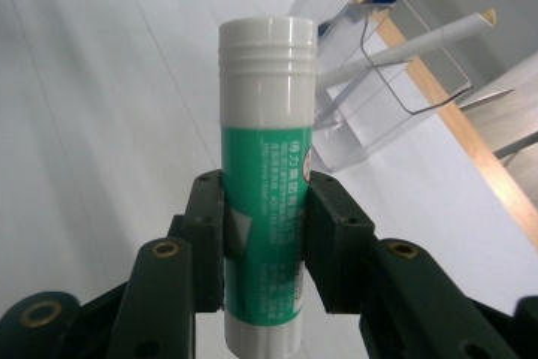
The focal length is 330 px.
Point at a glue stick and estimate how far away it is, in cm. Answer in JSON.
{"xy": [266, 44], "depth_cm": 7.9}
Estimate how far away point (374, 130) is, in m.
0.224
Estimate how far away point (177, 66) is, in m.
0.264
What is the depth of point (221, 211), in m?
0.083
